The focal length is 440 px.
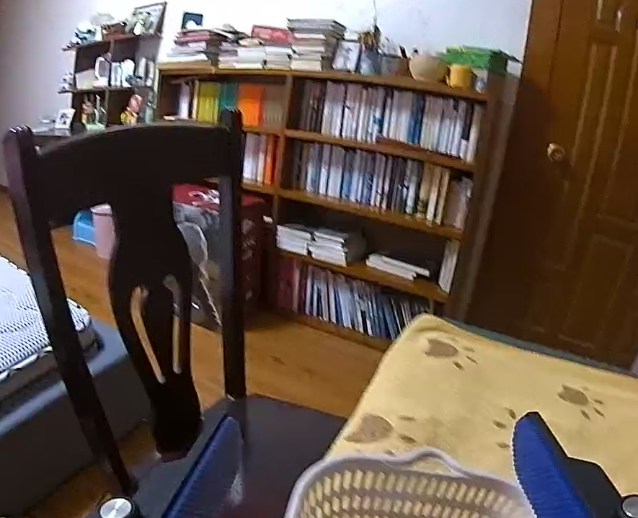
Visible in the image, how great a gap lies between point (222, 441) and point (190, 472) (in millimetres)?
16

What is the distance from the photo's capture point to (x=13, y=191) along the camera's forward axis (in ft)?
1.380

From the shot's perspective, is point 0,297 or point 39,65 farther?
point 39,65

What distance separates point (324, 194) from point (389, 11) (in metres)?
0.843

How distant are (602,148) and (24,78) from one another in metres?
4.389

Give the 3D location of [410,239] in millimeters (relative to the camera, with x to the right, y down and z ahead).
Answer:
(376, -83, 1807)

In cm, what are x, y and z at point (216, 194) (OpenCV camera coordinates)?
(-44.7, -28.5, 188.5)

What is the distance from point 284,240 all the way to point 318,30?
0.892 meters

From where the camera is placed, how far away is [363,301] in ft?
6.092

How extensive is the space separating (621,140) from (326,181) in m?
1.199

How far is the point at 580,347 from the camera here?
1616 millimetres

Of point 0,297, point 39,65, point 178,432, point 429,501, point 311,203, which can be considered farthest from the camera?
point 39,65

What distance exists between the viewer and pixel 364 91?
1.639 metres

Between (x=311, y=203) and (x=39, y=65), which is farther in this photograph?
(x=39, y=65)

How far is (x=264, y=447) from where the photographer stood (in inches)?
28.79

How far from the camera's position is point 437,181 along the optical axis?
5.177 feet

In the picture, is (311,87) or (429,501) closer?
(429,501)

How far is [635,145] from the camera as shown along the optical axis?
1329mm

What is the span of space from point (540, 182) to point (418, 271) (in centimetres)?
61.0

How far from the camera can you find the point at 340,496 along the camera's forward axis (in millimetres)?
238

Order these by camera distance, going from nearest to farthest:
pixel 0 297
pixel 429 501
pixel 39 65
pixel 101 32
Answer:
1. pixel 429 501
2. pixel 0 297
3. pixel 101 32
4. pixel 39 65

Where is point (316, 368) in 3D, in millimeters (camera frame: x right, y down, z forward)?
(-15, 423, 1690)

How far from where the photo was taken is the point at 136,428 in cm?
126.4
